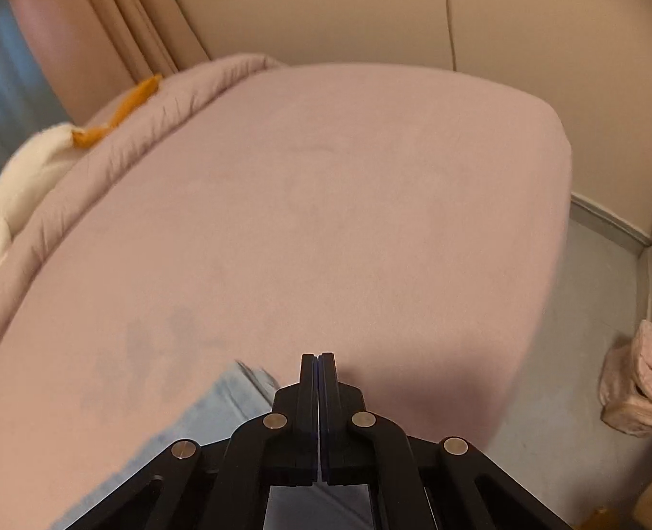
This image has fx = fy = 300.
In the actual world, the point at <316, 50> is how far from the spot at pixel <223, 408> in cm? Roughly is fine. The distance is about 108 centimetres.
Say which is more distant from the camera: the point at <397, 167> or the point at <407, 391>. Looks like the point at <397, 167>.
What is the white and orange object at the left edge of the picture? It looks like a soft plush toy, white with orange parts.
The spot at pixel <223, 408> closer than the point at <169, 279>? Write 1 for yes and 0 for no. 1
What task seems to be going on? Possibly handling blue cloth on a bed
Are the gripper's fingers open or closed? The gripper's fingers are closed together.
